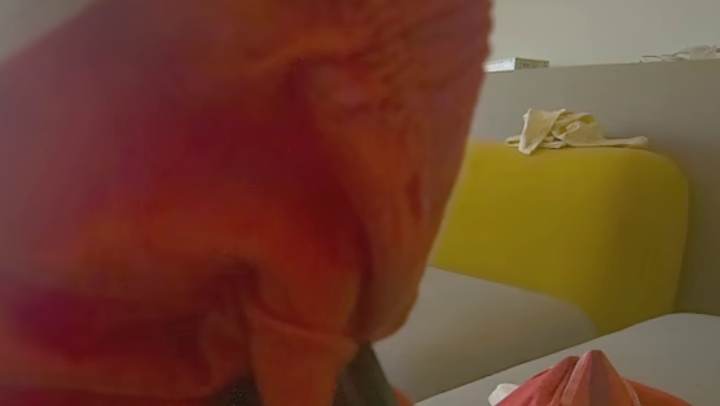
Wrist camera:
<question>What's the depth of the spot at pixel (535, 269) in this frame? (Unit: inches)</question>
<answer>54.8 in</answer>
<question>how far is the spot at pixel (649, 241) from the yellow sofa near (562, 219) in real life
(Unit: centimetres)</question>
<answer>17.8 cm</answer>
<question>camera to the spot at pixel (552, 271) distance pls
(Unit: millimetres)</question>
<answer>1366 mm</answer>
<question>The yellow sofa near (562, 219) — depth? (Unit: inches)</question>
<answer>53.7 in</answer>
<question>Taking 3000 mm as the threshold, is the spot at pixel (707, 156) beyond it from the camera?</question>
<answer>No</answer>
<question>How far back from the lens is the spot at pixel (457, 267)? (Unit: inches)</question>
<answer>60.3 in</answer>
